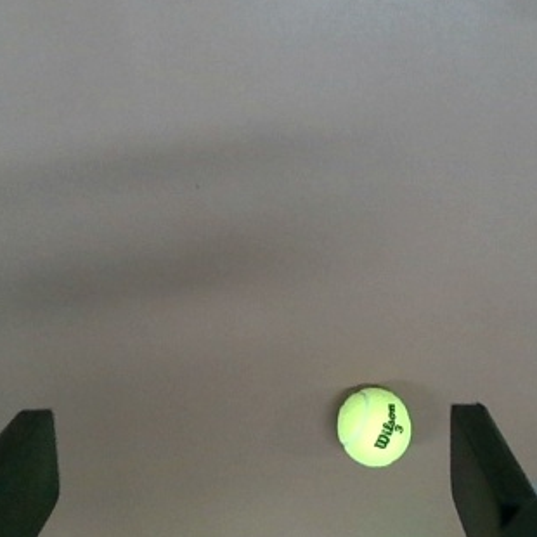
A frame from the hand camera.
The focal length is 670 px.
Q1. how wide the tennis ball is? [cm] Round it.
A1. I'd put it at 7 cm.

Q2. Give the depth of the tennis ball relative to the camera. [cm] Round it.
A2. I'd say 60 cm.

